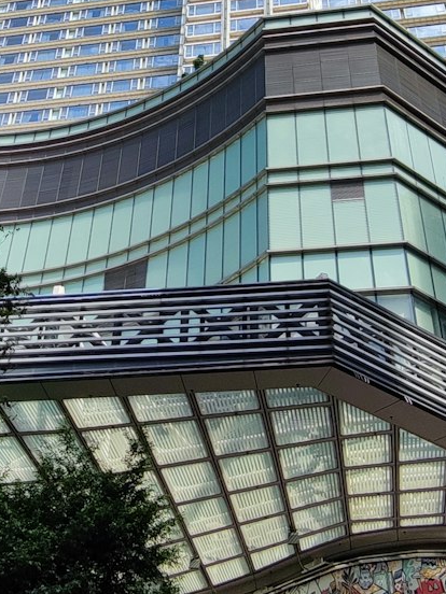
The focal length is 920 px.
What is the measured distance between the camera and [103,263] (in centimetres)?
2711

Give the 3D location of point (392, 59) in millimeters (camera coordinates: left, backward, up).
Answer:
(-4830, -26085, 6771)

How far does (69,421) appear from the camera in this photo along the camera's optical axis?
1967cm

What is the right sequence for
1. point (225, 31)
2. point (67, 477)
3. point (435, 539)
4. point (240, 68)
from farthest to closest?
point (225, 31)
point (240, 68)
point (435, 539)
point (67, 477)

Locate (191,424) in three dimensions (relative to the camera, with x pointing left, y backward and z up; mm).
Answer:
(687, -19633, -2600)

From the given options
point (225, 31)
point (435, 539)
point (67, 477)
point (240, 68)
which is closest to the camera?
point (67, 477)

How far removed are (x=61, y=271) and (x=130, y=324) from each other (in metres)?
9.61

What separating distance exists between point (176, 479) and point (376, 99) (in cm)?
1114

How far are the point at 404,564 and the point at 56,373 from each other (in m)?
9.70

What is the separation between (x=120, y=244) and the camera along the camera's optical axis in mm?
27075

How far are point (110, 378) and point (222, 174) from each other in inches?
370

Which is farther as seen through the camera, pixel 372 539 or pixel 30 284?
pixel 30 284

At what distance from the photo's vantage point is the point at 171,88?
97.0 feet

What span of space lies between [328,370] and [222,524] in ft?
24.4

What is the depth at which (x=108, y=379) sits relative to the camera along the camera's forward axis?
17.8m

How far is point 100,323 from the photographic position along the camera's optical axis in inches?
743

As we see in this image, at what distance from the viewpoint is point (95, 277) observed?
26999 millimetres

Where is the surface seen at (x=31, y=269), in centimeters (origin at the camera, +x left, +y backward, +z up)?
(592, -2828, 85)

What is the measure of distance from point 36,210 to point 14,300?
13.0m

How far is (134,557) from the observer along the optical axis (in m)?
15.7

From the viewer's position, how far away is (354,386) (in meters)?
17.6

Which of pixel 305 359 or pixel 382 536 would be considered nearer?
pixel 305 359
